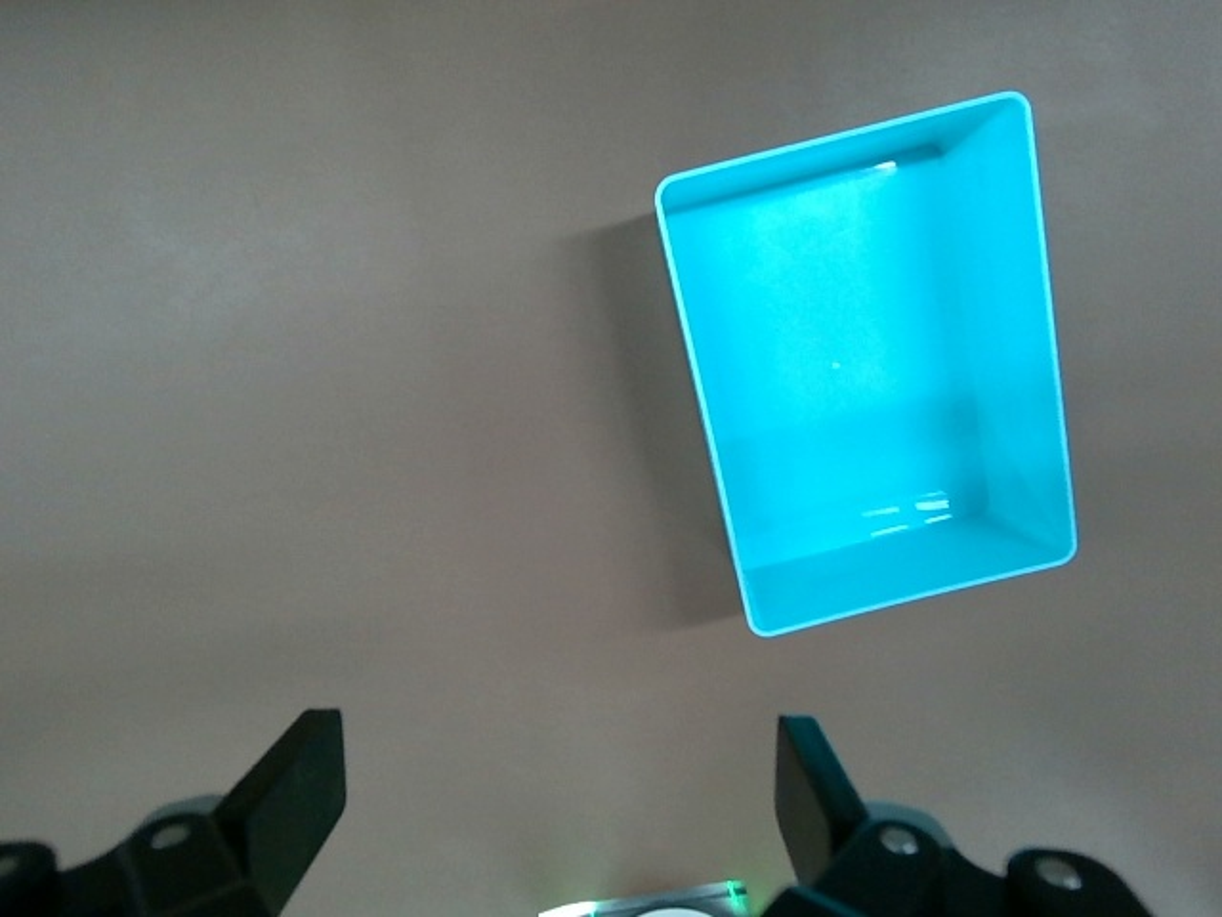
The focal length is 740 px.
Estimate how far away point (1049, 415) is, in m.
0.51
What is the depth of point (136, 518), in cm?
59.8
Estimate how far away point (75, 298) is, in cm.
56.0
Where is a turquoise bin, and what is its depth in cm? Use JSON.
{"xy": [860, 272], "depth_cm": 57.4}
